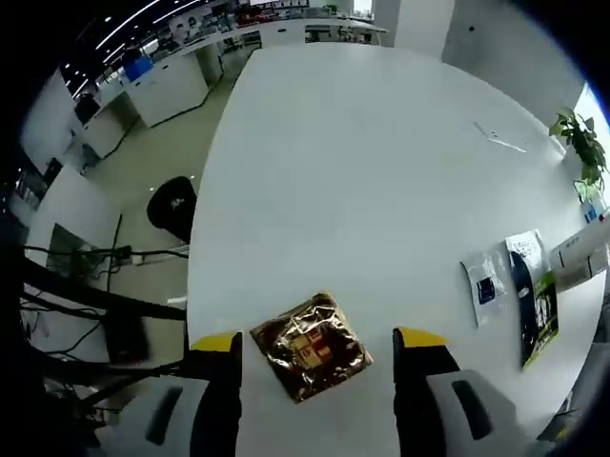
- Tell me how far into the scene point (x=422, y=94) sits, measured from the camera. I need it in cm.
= 25.9
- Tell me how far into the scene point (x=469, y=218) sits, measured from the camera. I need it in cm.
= 15.3
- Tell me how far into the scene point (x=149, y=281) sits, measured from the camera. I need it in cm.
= 88.9
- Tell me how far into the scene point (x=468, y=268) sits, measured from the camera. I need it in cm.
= 13.4
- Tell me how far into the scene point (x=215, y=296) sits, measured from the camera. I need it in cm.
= 12.9
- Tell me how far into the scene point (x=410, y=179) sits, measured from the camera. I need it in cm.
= 16.9
